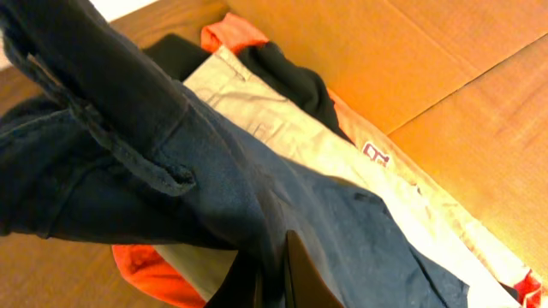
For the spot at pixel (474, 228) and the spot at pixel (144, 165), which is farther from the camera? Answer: The spot at pixel (474, 228).
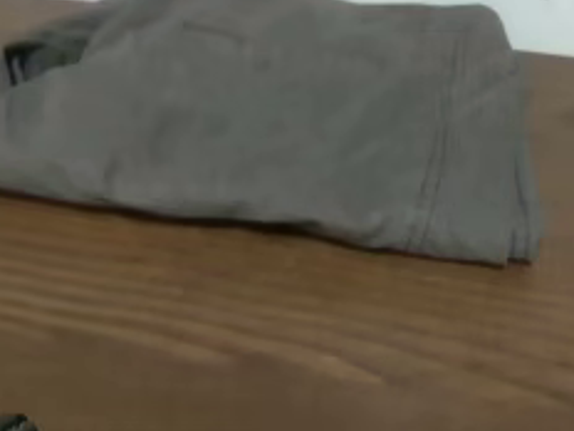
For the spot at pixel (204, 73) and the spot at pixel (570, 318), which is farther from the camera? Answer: The spot at pixel (204, 73).
